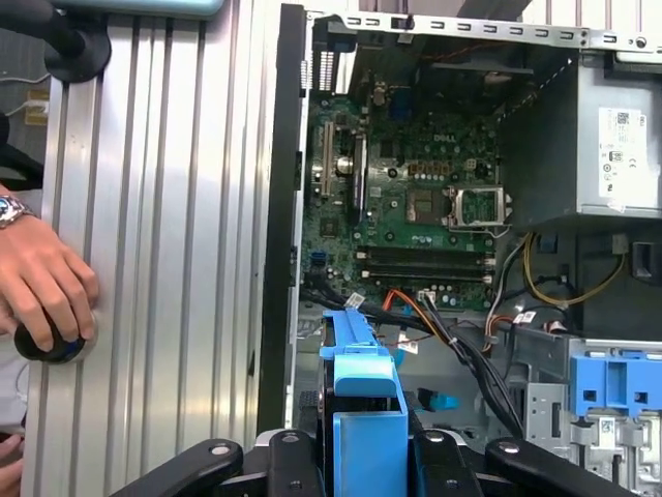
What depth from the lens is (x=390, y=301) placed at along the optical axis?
0.44m

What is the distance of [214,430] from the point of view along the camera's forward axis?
47.6cm

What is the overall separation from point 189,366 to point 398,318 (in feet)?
0.82

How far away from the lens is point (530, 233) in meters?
0.47

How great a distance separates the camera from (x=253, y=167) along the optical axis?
1.626 feet

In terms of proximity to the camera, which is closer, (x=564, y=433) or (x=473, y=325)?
(x=564, y=433)

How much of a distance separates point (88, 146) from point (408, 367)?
0.46m

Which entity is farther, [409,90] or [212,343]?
[212,343]

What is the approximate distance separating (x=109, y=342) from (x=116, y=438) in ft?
0.36

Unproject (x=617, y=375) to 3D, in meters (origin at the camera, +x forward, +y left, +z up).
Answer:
(0.330, -0.234, -0.099)

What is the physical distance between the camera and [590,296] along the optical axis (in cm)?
46.2

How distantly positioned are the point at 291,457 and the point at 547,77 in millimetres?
423

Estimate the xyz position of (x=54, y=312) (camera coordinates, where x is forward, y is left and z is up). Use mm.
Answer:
(413, 279, -60)

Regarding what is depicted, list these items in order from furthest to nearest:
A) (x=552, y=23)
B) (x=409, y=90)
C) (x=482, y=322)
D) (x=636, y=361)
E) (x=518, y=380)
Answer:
(x=552, y=23), (x=482, y=322), (x=409, y=90), (x=518, y=380), (x=636, y=361)

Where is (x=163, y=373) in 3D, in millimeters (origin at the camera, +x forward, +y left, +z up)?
(478, 192, -140)

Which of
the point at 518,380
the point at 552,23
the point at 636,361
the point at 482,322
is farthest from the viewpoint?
the point at 552,23

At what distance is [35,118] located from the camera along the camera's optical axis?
52.77 inches

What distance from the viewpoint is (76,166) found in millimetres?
487

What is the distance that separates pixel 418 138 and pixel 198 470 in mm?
453

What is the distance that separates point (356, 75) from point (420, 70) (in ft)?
0.27

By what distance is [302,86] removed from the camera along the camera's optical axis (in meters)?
0.33

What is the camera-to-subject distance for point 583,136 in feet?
1.14
